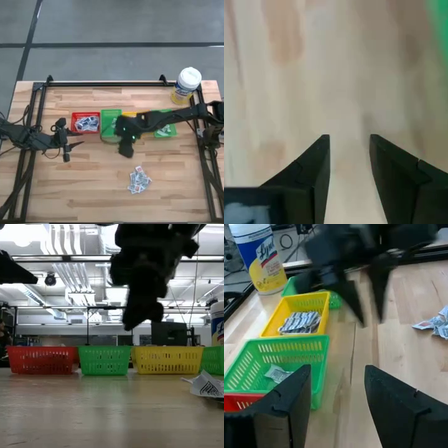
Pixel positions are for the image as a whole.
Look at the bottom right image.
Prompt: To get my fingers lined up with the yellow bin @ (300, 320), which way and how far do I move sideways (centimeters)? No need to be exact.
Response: left 5

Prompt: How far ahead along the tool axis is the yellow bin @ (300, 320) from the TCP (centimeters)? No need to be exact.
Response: 32

